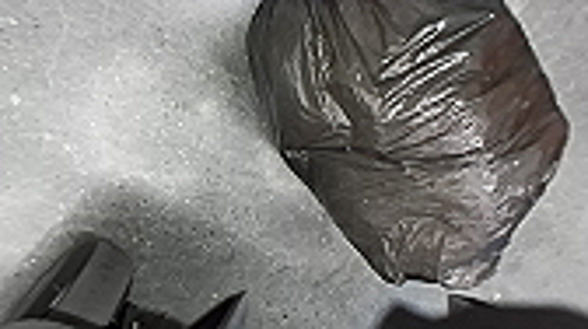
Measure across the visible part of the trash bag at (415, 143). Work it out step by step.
True span ≈ 26.0 cm
Endpoints: (278, 143), (565, 143)
Span in the image = 565 - 278 = 287 px
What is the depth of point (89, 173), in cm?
38.8
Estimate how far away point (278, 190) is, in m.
0.469
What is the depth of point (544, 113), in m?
0.274
